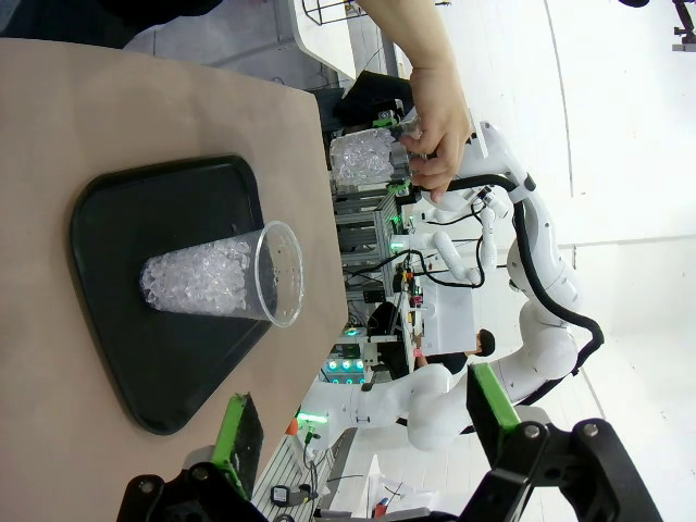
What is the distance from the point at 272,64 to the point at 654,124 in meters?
3.801

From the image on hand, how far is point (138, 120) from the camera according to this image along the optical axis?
34.1cm

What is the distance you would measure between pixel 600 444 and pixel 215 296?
30.6cm

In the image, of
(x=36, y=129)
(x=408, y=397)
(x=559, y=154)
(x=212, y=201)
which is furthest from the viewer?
(x=559, y=154)

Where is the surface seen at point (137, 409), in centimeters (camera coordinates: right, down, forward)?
(-21.8, 12.5, 33.2)

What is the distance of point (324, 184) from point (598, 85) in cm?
379.7

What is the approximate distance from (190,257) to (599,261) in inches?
173.45

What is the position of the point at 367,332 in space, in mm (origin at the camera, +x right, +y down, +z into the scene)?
(72, 386, 3044)

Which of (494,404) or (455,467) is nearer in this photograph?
(494,404)

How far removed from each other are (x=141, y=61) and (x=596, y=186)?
4232 millimetres

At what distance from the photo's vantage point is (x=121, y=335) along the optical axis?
0.324 metres

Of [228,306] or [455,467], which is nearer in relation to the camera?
[228,306]

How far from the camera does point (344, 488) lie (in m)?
2.564

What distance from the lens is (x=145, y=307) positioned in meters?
0.358

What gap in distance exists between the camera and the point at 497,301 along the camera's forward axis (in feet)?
13.618

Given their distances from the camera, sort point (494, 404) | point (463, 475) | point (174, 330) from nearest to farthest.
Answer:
1. point (494, 404)
2. point (174, 330)
3. point (463, 475)

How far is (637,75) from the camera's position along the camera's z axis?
9.646 ft

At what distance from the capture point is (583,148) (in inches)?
133.72

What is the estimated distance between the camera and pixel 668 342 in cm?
358.2

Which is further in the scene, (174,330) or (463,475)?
(463,475)

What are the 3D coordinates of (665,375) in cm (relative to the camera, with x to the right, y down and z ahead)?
(321.9, 97.3, 313.6)

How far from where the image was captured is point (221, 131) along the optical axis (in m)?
0.499

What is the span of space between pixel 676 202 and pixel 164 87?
474.5 centimetres
